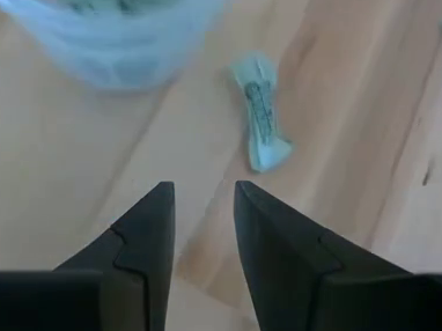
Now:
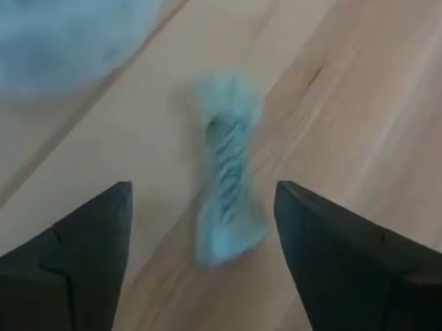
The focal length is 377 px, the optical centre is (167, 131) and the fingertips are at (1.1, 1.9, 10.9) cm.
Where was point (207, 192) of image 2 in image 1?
[250, 130]
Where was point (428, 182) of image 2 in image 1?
[393, 104]
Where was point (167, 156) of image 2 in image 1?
[219, 118]
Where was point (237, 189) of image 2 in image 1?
[270, 124]
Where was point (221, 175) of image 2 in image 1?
[259, 117]
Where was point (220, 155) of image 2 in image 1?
[255, 106]
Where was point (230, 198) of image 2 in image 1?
[267, 130]
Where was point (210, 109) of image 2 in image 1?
[243, 79]
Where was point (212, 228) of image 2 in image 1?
[258, 149]
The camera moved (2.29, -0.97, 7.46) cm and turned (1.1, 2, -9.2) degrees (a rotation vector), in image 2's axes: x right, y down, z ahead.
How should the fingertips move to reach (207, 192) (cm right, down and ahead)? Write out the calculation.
Match in image 1: (250, 130)
Lens distortion: small
With the camera's turn undone = (250, 130) rotated by (-1.1, -2, 9.2) degrees = (235, 149)
Shift in y = 149 − 192 = -43 px
Pixels from centre = 149 − 131 = 18 px
Depth = (focal length × move down − pixels from centre × move ahead) ÷ shift = (377 × (-0.97) − 18 × 7.46) ÷ (-43) = (-365.69 − 134.28) ÷ (-43) = -499.97 ÷ (-43) = 11.6 cm
Right of the camera = (x − centre x) × depth ÷ focal length = (207 − 167) × 11.6 ÷ 377 = 1.2 cm
Down from the camera = (y − centre y) × depth ÷ focal length = (192 − 131) × 11.6 ÷ 377 = 1.9 cm
Offset = (right, down, depth) − fingertips = (1.2, 1.9, 11.6) − (1.1, 1.9, 10.9) = (0.1, 0.0, 0.7) cm
Is that point where the fingertips would close? maybe
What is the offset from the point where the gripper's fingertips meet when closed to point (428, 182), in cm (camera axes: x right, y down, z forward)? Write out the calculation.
Match in image 1: (393, 104)
Lens distortion: small
With the camera's turn undone = (393, 104) rotated by (-1.1, -2, 9.2) degrees = (376, 146)
Shift in x = 376 − 428 = -52 px
Pixels from centre = 376 − 167 = 209 px
Depth = (focal length × move right − pixels from centre × move ahead) ÷ shift = (377 × 2.29 − 209 × 7.46) ÷ (-52) = (863.33 − 1559.14) ÷ (-52) = -695.81 ÷ (-52) = 13.4 cm
Right of the camera = (x − centre x) × depth ÷ focal length = (428 − 167) × 13.4 ÷ 377 = 9.3 cm
Down from the camera = (y − centre y) × depth ÷ focal length = (182 − 131) × 13.4 ÷ 377 = 1.8 cm
Offset = (right, down, depth) − fingertips = (9.3, 1.8, 13.4) − (1.1, 1.9, 10.9) = (8.2, -0.1, 2.5) cm
Is that point where the fingertips would close? no
